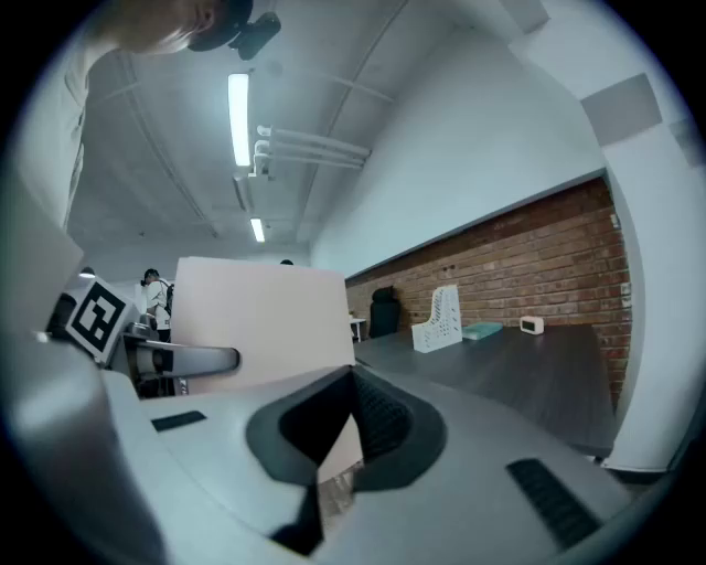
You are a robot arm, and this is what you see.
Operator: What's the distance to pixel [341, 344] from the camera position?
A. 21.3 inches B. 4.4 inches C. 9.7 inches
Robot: C.
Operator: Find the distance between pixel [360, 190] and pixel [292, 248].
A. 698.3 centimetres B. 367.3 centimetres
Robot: B.
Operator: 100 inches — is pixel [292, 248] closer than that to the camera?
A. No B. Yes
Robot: A.
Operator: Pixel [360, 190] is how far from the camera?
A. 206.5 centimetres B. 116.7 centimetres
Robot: A.
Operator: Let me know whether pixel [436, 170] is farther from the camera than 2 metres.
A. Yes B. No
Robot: B.
